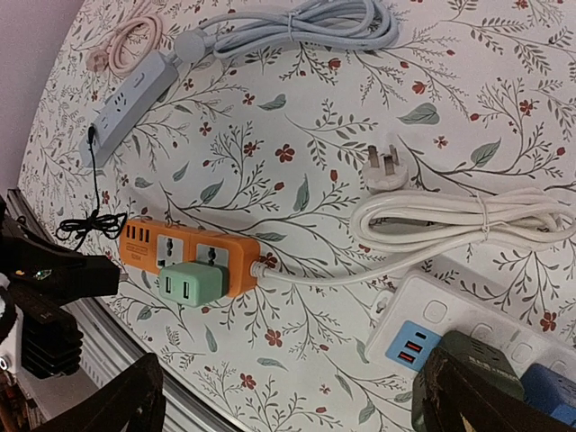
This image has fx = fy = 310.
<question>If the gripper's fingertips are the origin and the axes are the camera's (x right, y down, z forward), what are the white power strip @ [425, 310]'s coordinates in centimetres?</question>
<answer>(9.6, 1.6, 10.5)</answer>
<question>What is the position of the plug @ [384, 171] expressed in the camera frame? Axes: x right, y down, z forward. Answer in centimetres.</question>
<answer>(6.8, -3.1, 21.1)</answer>
